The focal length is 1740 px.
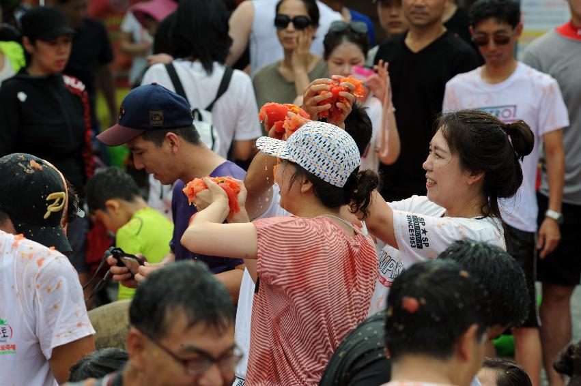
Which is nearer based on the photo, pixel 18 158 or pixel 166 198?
pixel 18 158

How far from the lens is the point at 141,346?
4.49 metres

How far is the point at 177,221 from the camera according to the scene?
8297mm

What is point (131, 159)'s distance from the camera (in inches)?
609

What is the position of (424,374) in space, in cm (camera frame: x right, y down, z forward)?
(34, 46, 443)

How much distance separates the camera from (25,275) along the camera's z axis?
589 cm

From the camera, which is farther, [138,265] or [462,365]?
[138,265]

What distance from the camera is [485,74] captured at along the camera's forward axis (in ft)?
38.2

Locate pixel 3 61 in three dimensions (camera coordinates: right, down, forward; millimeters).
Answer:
(-2280, -1045, 13859)

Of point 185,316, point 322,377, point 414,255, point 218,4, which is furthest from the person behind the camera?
point 218,4

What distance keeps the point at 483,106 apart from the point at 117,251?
418 cm

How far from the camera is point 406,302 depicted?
14.8 feet

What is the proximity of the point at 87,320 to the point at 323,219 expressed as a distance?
927 millimetres

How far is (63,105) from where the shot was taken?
12.3 meters

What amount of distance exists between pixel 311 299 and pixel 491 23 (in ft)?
18.8

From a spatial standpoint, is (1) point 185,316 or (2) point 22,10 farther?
(2) point 22,10

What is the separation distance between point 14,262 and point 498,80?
6.14 metres

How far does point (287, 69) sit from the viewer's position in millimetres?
12570

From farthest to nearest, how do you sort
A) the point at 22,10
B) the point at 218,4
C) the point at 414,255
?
the point at 22,10
the point at 218,4
the point at 414,255

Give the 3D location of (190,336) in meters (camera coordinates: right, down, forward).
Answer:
(-0.25, 0.36, 4.41)

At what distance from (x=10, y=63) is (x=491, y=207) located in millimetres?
7269

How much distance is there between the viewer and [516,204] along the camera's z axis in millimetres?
9844

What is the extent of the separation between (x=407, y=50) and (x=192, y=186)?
5954mm
